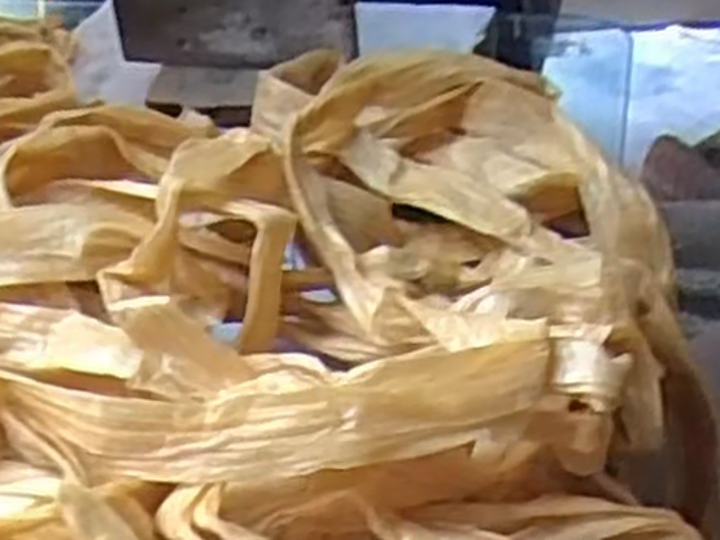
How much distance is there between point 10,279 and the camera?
1.361 ft

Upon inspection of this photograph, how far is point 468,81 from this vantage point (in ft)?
1.780

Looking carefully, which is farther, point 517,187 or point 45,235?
point 517,187

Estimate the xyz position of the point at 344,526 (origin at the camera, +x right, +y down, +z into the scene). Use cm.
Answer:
(-0.5, 7.9, 34.8)

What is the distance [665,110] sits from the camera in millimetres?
1679

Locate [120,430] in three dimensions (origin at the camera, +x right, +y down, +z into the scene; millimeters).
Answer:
(-71, 48, 326)

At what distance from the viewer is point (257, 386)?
1.254ft

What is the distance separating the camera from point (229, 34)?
2.033ft

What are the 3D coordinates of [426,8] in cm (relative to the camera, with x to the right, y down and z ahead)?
(3.9, -16.4, 73.8)

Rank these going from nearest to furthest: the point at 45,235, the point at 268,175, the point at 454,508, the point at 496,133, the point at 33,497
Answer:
the point at 33,497 → the point at 454,508 → the point at 45,235 → the point at 268,175 → the point at 496,133

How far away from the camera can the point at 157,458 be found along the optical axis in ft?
1.074

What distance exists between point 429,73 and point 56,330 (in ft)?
0.729

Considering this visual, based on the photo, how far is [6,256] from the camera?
0.415 meters

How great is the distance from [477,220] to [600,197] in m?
0.050

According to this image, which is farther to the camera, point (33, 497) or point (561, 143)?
point (561, 143)

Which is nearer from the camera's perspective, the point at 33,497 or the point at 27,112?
the point at 33,497

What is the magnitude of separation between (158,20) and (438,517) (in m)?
0.369

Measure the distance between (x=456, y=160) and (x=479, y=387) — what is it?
0.191m

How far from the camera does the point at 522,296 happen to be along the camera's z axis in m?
0.410

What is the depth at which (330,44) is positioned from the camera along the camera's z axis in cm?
61.1

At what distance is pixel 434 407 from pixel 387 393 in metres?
0.015

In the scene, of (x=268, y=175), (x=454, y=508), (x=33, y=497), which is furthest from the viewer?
(x=268, y=175)

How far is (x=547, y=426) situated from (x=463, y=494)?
0.110 ft
